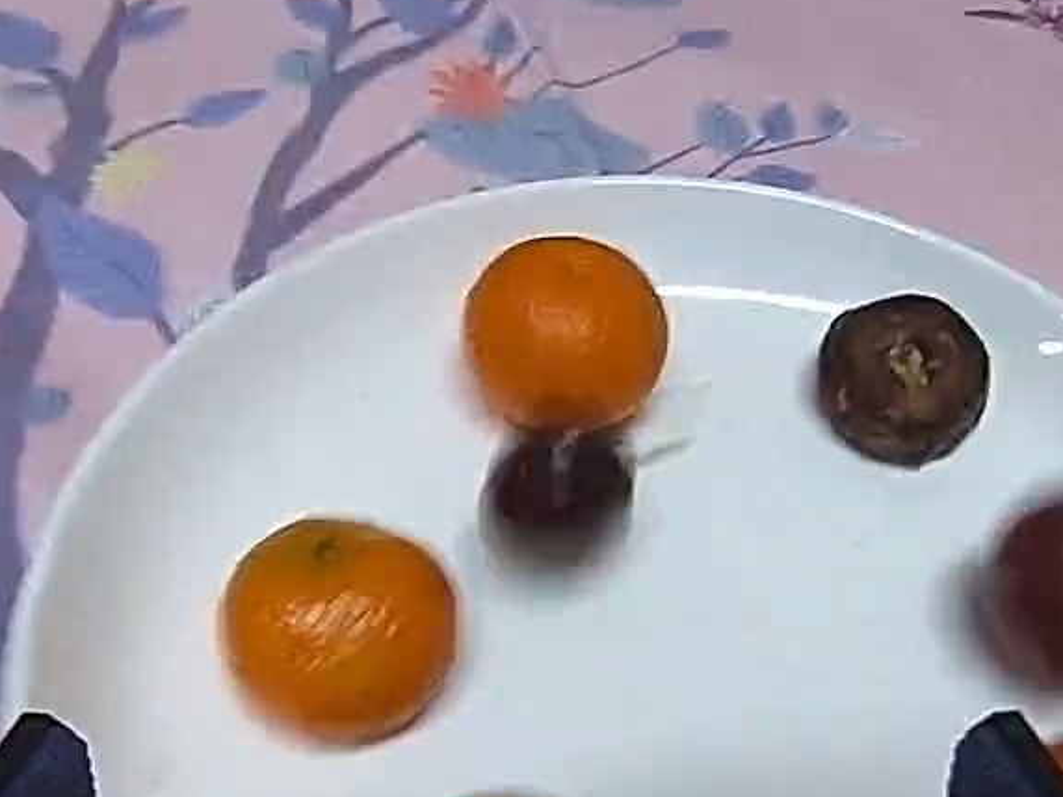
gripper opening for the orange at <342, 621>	0.041 m
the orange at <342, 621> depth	0.191 m
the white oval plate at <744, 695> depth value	0.216 m
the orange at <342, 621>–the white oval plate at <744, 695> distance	0.081 m
